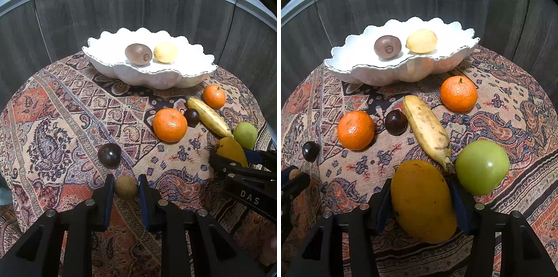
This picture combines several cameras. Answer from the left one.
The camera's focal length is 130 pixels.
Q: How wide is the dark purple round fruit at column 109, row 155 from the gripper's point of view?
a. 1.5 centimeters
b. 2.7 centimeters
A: b
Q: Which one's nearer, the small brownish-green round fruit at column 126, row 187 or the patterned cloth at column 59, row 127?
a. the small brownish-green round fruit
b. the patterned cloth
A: a
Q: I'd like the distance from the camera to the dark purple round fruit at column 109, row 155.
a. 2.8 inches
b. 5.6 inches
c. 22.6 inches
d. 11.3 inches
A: b
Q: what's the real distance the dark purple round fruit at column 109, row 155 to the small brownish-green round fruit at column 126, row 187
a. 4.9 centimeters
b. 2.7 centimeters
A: a
